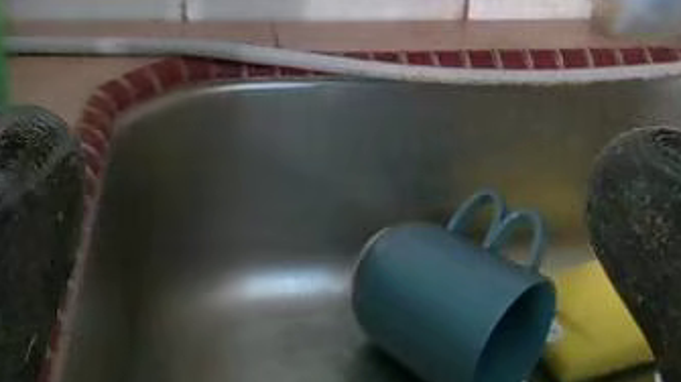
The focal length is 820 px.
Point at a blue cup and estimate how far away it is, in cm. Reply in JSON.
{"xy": [462, 311], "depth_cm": 41.5}
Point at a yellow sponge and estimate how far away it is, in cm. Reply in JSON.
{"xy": [596, 340], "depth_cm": 45.8}
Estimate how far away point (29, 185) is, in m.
0.081
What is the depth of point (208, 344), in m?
0.469
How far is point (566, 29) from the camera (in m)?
0.542
